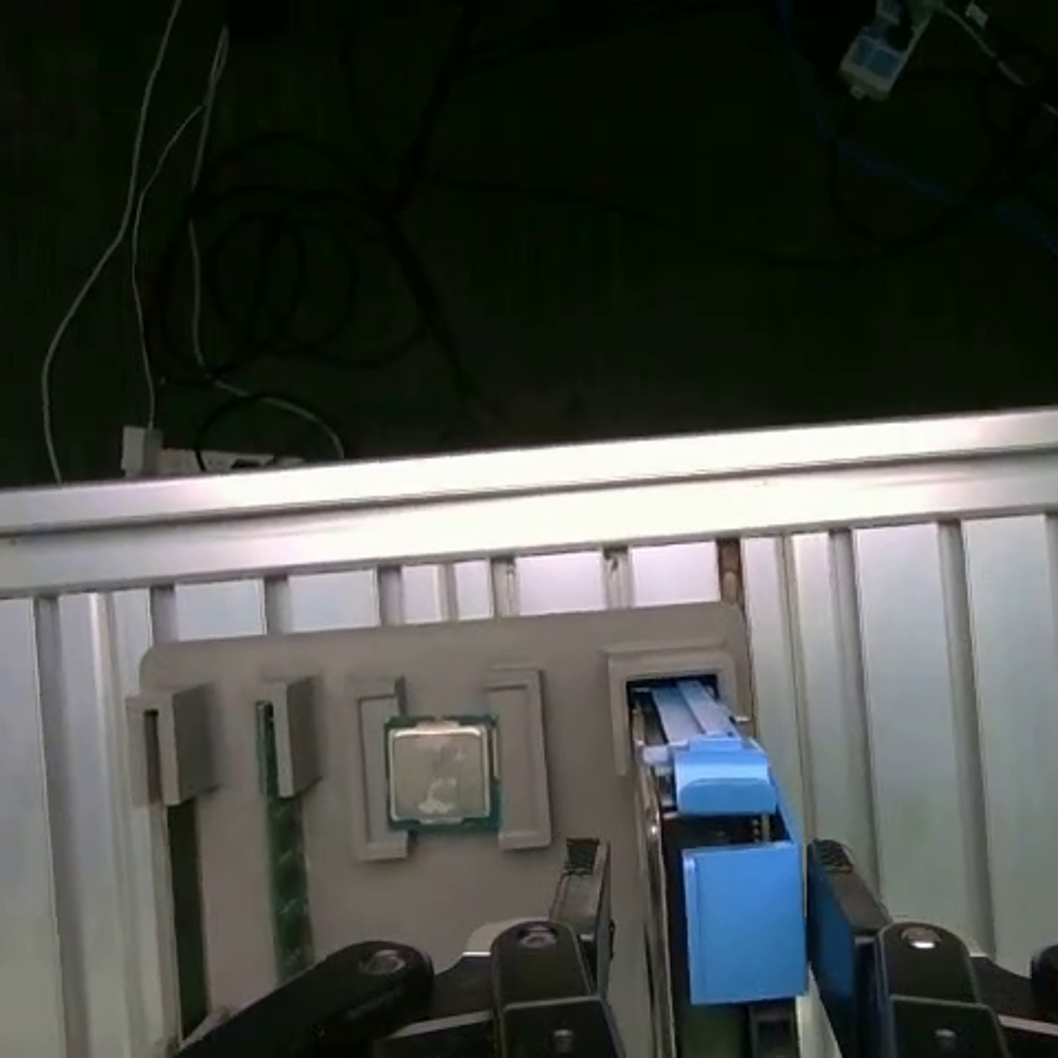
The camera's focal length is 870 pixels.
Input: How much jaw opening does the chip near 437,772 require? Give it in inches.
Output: 1.4 inches
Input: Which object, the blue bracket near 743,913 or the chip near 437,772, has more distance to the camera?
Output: The chip
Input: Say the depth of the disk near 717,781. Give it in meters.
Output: 0.145 meters
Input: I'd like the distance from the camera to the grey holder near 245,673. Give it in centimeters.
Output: 29.2 centimeters
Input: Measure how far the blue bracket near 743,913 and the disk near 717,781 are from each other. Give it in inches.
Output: 0.9 inches
